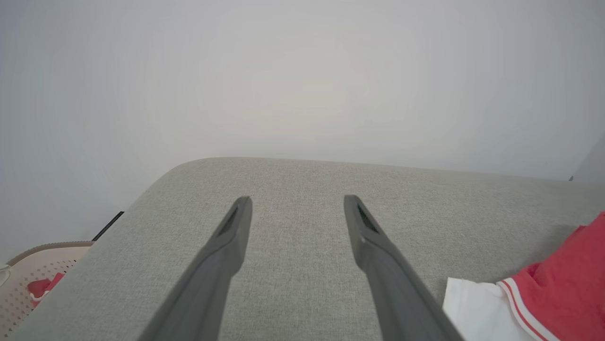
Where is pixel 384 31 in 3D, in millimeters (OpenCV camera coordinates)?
(151, -241, 415)

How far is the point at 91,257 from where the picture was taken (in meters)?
0.249

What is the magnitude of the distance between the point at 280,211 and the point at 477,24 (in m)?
0.479

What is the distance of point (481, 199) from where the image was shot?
28.9 centimetres

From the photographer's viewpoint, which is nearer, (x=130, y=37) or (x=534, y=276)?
(x=534, y=276)

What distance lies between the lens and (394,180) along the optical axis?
0.338m

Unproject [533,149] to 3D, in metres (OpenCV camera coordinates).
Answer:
(0.568, -0.032, 0.536)

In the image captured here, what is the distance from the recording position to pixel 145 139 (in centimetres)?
56.5

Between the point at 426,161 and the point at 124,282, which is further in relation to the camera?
the point at 426,161

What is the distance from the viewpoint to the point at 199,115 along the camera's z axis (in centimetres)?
52.6

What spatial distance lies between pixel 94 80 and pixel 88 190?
1.178ft

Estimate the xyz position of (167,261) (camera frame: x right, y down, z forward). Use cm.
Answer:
(-14.4, 10.6, 24.3)

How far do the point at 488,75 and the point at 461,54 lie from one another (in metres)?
0.079

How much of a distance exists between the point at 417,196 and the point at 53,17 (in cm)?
71.8

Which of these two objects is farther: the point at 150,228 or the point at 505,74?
the point at 505,74

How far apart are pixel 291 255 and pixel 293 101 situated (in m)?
0.345

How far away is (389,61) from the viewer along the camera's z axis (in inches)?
17.54

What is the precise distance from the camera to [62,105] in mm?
514

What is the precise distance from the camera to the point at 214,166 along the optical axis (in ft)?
1.340

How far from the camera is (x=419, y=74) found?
45.6cm

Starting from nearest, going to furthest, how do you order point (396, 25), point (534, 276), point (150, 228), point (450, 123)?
point (534, 276), point (150, 228), point (396, 25), point (450, 123)

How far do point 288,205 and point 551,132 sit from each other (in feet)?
2.142

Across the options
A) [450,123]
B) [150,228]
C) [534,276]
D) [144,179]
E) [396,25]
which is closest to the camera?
[534,276]
